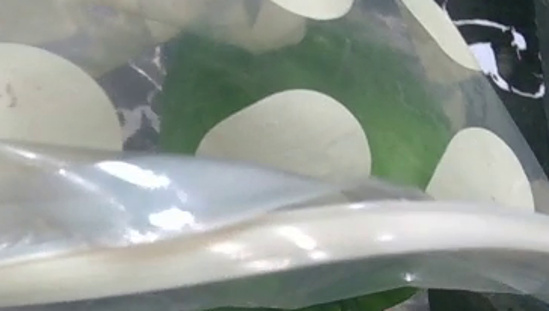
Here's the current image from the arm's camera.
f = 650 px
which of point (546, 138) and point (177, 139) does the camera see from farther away point (546, 138)
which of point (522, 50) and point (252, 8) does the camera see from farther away point (522, 50)
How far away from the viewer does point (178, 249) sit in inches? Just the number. 3.2
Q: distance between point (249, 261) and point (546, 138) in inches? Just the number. 6.6
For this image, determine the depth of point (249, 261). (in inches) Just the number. 3.2
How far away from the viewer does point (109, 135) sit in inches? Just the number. 3.7
